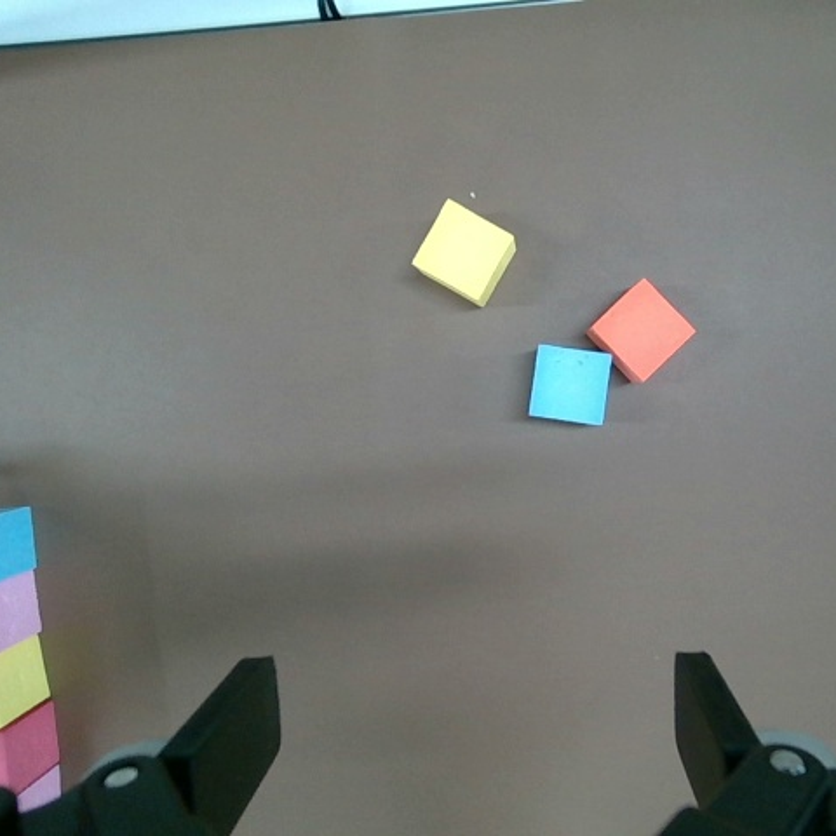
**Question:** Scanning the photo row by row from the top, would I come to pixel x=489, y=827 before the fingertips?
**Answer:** No.

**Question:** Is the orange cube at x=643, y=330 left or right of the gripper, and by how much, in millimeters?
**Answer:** Right 113 millimeters.

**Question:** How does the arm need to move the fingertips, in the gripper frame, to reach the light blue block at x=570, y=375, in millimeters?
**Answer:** Right 54 millimeters / up 52 millimeters / forward 392 millimeters.

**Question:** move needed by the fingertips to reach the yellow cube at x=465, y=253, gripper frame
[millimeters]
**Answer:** Left 30 millimeters / up 149 millimeters / forward 397 millimeters.

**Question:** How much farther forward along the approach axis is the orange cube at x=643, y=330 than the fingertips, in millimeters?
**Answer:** 391 millimeters.

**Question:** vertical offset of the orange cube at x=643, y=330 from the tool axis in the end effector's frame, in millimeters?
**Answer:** Up 88 millimeters.

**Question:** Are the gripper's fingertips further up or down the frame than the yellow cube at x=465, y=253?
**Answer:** Down.

